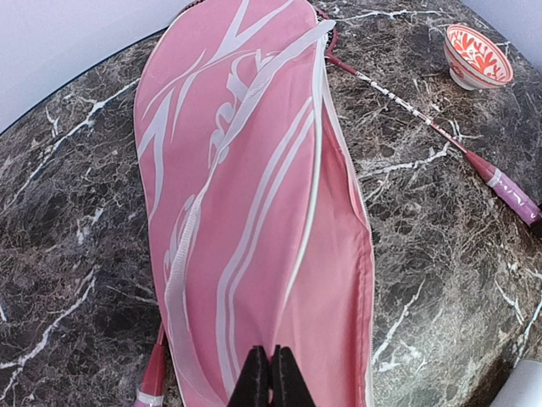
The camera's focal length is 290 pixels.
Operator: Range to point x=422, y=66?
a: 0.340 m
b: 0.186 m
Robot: a
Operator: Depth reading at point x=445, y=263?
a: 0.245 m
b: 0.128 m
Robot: a
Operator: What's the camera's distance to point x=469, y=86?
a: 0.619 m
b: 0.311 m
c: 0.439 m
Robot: b
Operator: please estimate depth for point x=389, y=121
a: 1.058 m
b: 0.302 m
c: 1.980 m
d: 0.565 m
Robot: b
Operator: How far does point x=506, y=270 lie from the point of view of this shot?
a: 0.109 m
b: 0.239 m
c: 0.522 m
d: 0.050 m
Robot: b
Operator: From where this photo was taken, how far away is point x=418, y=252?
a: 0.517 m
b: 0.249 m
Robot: b
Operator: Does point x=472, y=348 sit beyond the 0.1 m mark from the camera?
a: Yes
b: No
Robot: a
